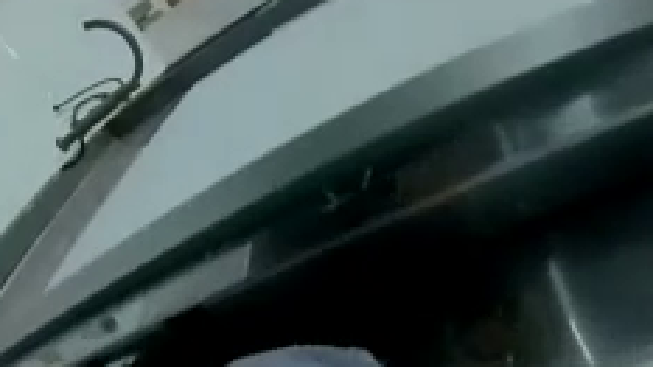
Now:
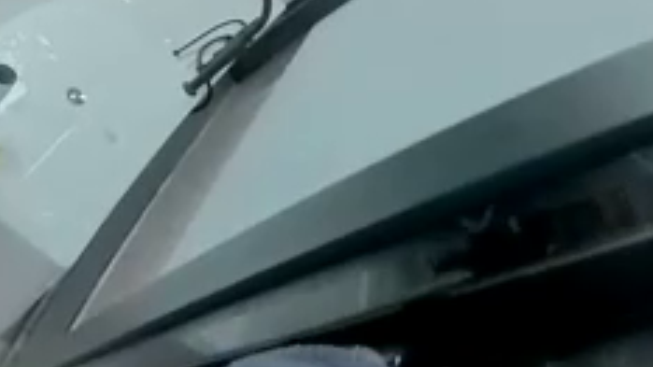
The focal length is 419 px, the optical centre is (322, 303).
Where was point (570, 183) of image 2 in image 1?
[285, 219]
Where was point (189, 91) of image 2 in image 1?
[62, 146]
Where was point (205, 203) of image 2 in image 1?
[71, 256]
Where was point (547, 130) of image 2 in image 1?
[273, 178]
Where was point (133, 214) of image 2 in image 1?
[5, 268]
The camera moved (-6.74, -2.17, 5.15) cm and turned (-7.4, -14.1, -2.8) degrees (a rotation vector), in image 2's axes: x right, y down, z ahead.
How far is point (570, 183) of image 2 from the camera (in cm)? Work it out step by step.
In image 1: (285, 219)
Lens distortion: too large to triangulate
Depth: about 15.8 cm
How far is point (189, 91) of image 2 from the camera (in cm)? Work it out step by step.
In image 1: (62, 146)
Lens distortion: too large to triangulate
Depth: about 94.5 cm
